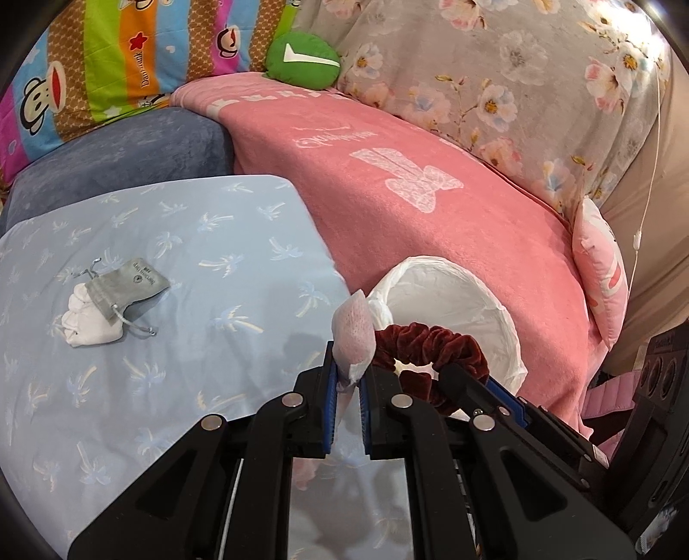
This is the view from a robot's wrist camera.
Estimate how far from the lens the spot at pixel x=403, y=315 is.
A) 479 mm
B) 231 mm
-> A)
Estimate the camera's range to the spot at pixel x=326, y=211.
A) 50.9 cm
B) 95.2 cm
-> A)
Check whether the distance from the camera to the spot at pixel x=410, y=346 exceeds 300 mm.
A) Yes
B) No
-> B)
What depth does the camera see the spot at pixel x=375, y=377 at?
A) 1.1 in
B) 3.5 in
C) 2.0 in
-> B)
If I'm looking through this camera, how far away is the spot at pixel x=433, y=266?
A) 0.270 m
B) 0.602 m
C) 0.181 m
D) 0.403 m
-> D)
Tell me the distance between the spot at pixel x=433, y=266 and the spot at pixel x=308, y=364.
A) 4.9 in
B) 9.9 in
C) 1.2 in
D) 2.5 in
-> B)
